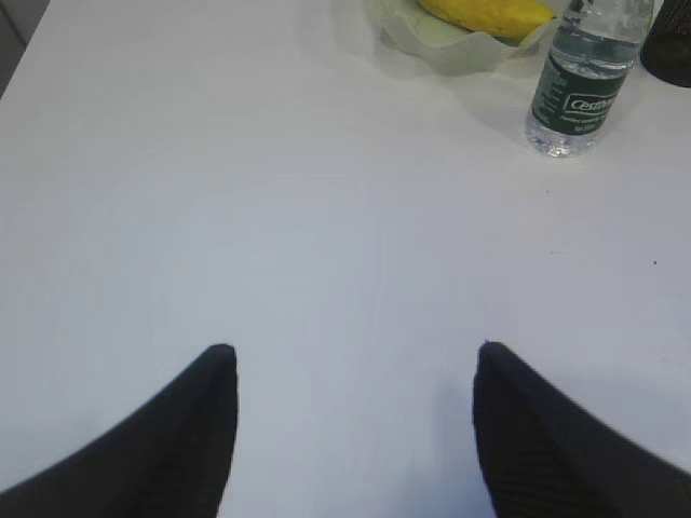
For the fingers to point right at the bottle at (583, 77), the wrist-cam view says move up.
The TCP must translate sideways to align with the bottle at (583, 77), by 17 cm right.
